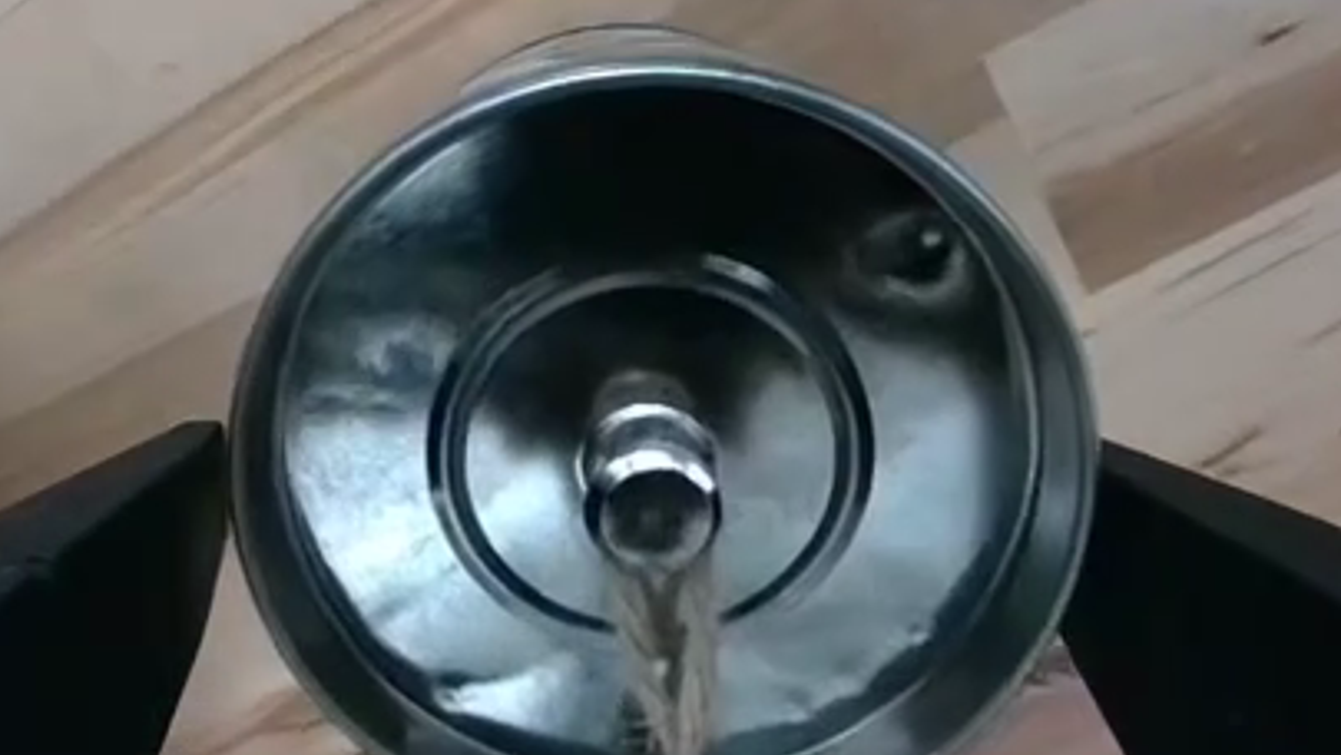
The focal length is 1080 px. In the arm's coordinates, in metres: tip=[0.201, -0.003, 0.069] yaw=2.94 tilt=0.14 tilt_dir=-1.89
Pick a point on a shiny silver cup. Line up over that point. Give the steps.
Shiny silver cup: at (663, 471)
Where the gripper would land: (620, 487)
Error right in the picture ≈ 0.001 m
Error up in the picture ≈ 0.011 m
Picture right, in the arm's axes = (cos(yaw), sin(yaw)) = (cos(2.94), sin(2.94)) = (-0.980, 0.200)
Picture up, in the arm's axes = (-sin(yaw), cos(yaw)) = (-0.200, -0.980)
Move = error right · picture right + error up · picture up = 0.001 · (-0.980, 0.200) + 0.011 · (-0.200, -0.980) = (-0.003, -0.011) m
Goal = tip + move = (0.201, -0.003) + (-0.003, -0.011) = (0.198, -0.014) m
Length of the move = √((-0.003)² + (-0.011)²) = 0.011 m
Lined up already (within 0.02 m)? 0.011 < 0.02, so yes
